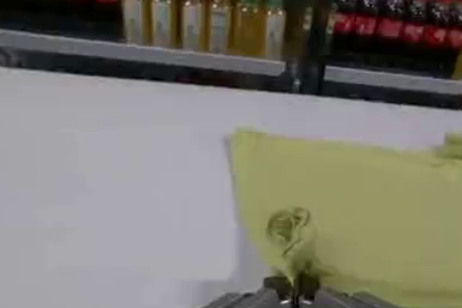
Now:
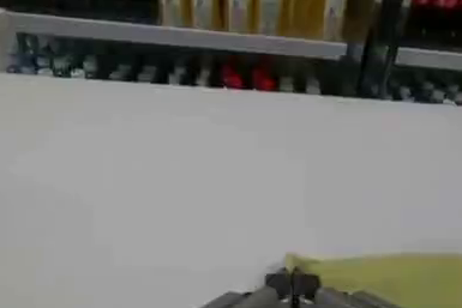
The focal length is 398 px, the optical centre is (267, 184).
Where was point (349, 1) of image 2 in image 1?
[286, 28]
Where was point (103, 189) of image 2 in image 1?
[84, 135]
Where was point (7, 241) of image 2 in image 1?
[22, 156]
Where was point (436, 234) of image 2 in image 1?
[307, 165]
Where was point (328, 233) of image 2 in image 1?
[235, 161]
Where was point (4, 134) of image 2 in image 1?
[9, 103]
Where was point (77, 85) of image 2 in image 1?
[60, 77]
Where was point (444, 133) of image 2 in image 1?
[334, 115]
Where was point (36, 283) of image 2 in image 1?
[44, 175]
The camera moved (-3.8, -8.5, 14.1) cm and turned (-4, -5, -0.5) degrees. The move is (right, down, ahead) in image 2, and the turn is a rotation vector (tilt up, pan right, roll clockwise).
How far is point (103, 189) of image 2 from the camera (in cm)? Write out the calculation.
In image 1: (84, 135)
Lens distortion: small
Corrected for the turn = (84, 135) rotated by (4, 5, 0.5) degrees = (123, 107)
Parallax in y = 107 - 189 = -82 px
Pixels from centre = 107 - 184 = -77 px
Depth = (focal length · move down - pixels from centre · move ahead) / parallax = (398 · (-8.5) - (-77) · 14.1) / (-82) = (-3383 - (-1085.7)) / (-82) = -2297.3 / (-82) = 28.0 cm
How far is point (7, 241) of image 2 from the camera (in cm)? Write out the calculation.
In image 1: (22, 156)
Lens distortion: small
Corrected for the turn = (22, 156) rotated by (4, 5, 0.5) degrees = (66, 128)
Parallax in y = 128 - 241 = -113 px
Pixels from centre = 128 - 184 = -56 px
Depth = (focal length · move down - pixels from centre · move ahead) / parallax = (398 · (-8.5) - (-56) · 14.1) / (-113) = (-3383 - (-789.6)) / (-113) = -2593.4 / (-113) = 23.0 cm
